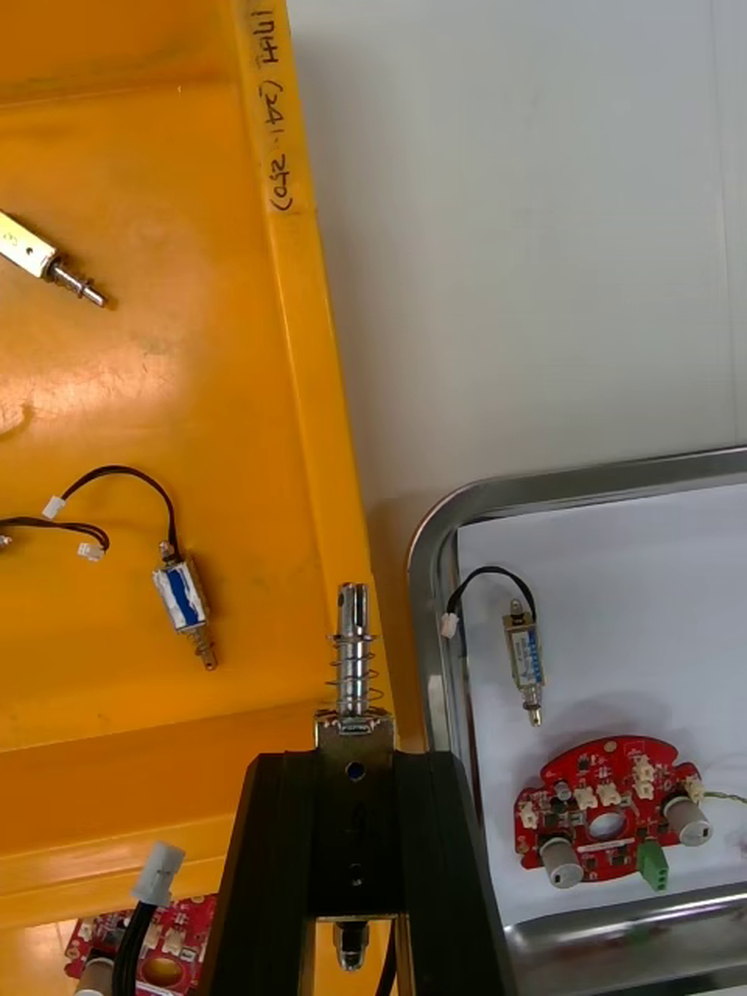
**Does the silver cylindrical component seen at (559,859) measure under 3.4 cm across?**
yep

**What should the robot do to move the silver cylindrical component seen at (559,859) to where the circuit board seen at (606,803) is? Give the distances along the camera's left/right, up/down and forward/back. Give it in cm.**
right 2.2 cm, then up 2.6 cm, then forward 0.1 cm

